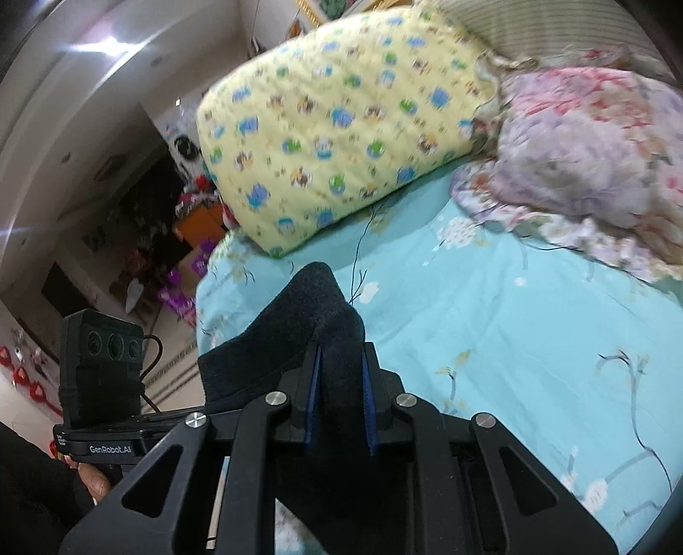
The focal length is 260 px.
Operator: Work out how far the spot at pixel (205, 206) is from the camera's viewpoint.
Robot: 215.4 centimeters
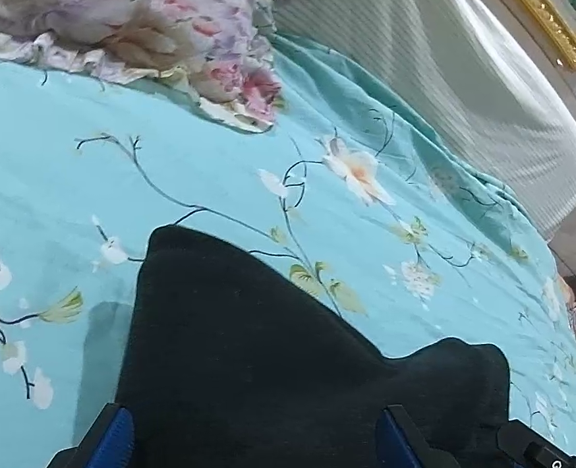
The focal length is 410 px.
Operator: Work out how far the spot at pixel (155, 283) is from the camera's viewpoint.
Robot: 16.7 centimeters
